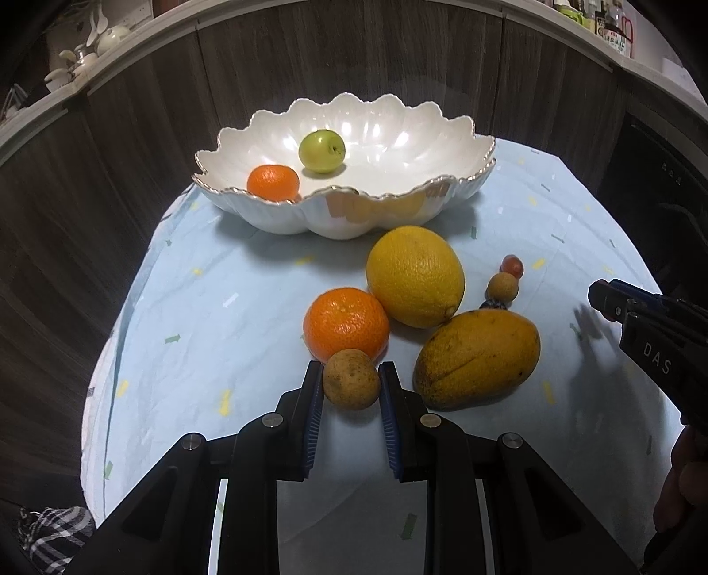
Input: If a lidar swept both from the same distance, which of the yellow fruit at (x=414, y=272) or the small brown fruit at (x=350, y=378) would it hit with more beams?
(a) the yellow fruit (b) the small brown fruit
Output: (a)
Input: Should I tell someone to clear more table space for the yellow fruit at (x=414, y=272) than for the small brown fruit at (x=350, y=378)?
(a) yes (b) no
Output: (a)
